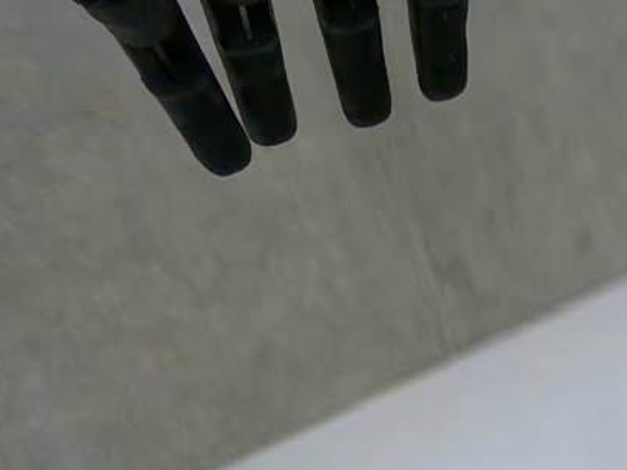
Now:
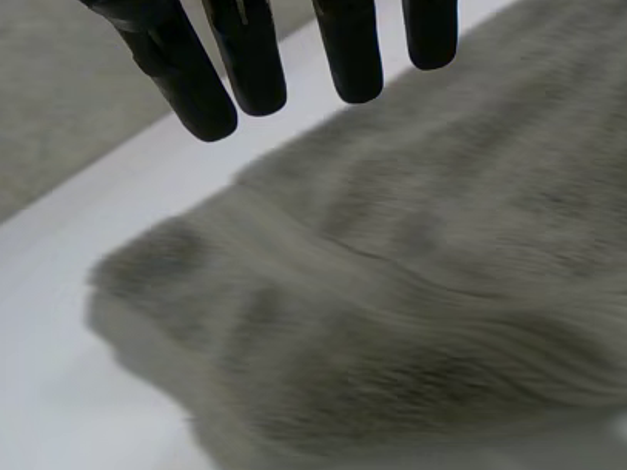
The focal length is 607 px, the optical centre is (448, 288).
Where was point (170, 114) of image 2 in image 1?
[404, 384]
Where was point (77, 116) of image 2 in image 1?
[328, 376]
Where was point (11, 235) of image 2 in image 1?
out of view
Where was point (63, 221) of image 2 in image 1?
out of view
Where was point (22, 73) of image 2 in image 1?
[297, 336]
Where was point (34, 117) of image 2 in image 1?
[294, 373]
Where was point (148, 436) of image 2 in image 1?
out of view
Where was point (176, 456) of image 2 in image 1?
out of view
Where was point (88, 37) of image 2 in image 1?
[358, 312]
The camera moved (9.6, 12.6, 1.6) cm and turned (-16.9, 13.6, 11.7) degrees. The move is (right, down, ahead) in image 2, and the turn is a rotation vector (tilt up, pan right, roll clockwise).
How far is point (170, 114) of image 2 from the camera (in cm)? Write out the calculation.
Same point in image 1: (404, 384)
Lens distortion: small
With the camera's turn undone = (404, 384) rotated by (16.9, -13.6, -11.7) degrees = (257, 227)
Shift in y = 227 - 114 = 113 px
Pixels from centre = 227 - 288 = -61 px
Depth = (focal length * move down - pixels from centre * move ahead) / shift = (607 * 12.6 - (-61) * 1.6) / 113 = (7648.2 - (-97.6)) / 113 = 7745.8 / 113 = 68.5 cm
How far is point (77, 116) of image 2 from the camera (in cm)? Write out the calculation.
Same point in image 1: (328, 376)
Lens distortion: small
With the camera's turn undone = (328, 376) rotated by (16.9, -13.6, -11.7) degrees = (173, 236)
Shift in y = 236 - 116 = 120 px
Pixels from centre = 236 - 288 = -52 px
Depth = (focal length * move down - pixels from centre * move ahead) / shift = (607 * 12.6 - (-52) * 1.6) / 120 = (7648.2 - (-83.2)) / 120 = 7731.4 / 120 = 64.4 cm
